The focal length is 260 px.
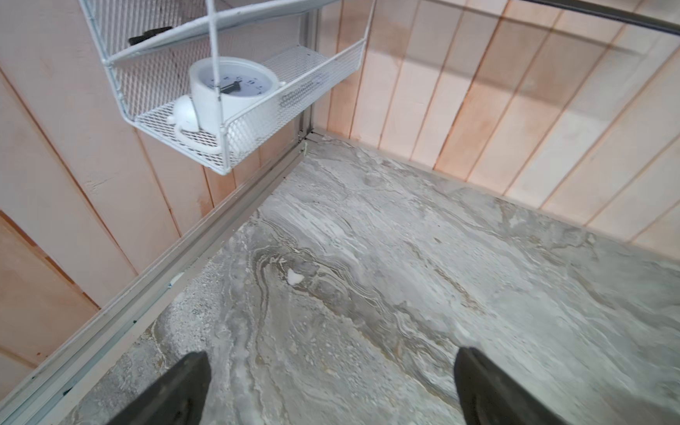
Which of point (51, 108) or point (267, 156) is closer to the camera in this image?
point (51, 108)

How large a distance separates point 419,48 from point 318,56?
0.551 feet

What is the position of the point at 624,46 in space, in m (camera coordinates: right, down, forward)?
(0.368, -0.203, 0.351)

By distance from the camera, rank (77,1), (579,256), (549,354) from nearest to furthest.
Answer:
(77,1), (549,354), (579,256)

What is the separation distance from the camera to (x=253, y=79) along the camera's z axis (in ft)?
0.914

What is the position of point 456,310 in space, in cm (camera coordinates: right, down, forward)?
(13.7, 10.8, 31.4)

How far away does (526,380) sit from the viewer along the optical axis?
0.896 feet

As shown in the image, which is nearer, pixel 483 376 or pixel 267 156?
pixel 483 376

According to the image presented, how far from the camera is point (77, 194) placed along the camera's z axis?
0.236 metres

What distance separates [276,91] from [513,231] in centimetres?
40.0

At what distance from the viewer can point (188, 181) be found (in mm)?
353

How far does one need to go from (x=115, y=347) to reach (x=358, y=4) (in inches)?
21.01

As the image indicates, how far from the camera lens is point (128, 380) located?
22.4cm

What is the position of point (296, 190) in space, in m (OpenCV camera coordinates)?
(-0.069, -0.032, 0.412)

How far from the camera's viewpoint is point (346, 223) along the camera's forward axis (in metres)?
0.380

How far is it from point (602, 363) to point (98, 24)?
56.5cm

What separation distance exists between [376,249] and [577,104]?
365 mm

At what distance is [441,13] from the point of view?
0.398m

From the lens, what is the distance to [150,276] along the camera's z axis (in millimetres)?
293

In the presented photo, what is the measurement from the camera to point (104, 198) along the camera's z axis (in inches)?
10.18

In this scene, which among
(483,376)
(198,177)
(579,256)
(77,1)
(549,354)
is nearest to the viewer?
(483,376)

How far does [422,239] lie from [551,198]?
0.286 meters

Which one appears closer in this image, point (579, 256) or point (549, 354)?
point (549, 354)
